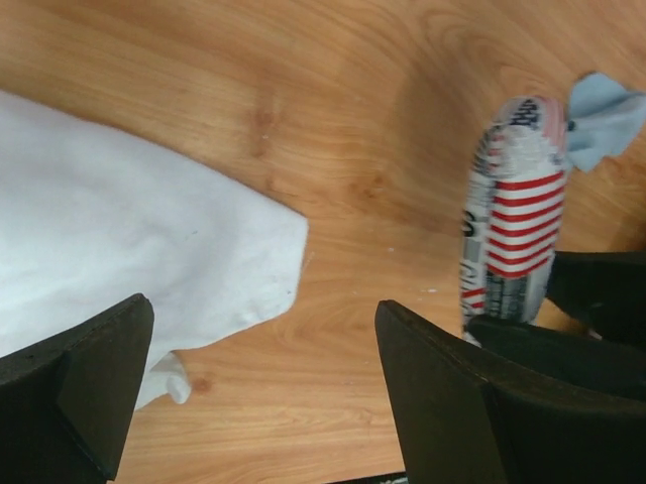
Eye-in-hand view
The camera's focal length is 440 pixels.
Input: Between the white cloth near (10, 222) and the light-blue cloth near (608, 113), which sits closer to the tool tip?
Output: the white cloth
